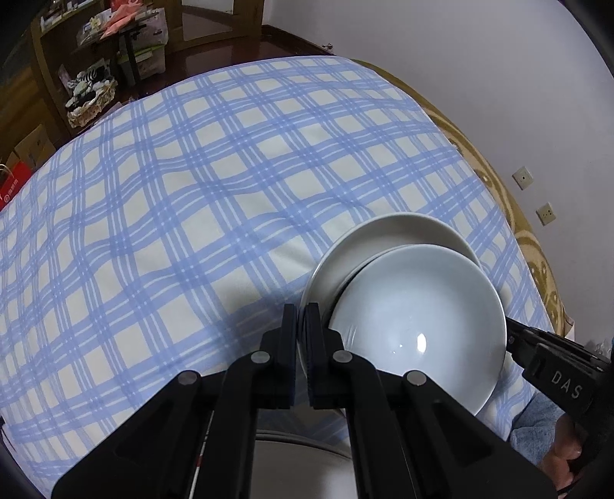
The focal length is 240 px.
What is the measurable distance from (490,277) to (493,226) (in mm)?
87

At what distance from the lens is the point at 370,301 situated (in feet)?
0.40

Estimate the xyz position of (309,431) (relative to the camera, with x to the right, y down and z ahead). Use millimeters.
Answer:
(4, 138, 142)

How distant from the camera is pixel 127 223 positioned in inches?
6.74

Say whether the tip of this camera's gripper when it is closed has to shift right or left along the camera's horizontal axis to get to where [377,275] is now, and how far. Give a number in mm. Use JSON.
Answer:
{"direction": "right", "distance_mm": 39}

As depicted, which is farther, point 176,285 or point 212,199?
point 212,199

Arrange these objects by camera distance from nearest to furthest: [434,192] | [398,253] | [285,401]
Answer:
[285,401] → [398,253] → [434,192]

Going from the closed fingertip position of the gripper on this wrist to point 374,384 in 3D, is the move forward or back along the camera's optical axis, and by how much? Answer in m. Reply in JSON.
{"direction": "back", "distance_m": 0.068}

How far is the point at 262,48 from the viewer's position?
4.074 ft

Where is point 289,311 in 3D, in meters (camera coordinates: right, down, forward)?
(-0.007, 0.030, 0.111)

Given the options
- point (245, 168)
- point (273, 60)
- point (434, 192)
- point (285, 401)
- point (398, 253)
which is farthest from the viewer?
point (273, 60)

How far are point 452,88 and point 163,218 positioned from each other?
1209 mm

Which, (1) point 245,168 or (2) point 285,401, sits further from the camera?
(1) point 245,168

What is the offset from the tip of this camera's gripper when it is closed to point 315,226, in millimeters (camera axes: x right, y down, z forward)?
(9, -53, 59)

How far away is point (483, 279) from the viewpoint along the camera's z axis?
11.3 centimetres

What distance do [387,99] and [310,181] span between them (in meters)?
0.23

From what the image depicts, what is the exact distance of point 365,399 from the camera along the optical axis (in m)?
0.06

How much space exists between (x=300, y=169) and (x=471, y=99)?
3.504 feet

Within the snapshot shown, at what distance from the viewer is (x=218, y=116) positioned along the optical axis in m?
0.23

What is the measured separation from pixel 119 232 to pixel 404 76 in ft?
4.34

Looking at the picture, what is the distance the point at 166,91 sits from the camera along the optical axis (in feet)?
0.77

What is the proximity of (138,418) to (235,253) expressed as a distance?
14.1cm

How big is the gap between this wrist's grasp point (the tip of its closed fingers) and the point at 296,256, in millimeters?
58

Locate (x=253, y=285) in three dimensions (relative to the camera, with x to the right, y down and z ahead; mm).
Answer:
(-37, 26, 170)

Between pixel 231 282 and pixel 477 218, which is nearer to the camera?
pixel 231 282

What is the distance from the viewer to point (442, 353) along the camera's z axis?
11.9 centimetres

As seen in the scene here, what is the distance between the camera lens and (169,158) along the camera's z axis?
20.3 cm
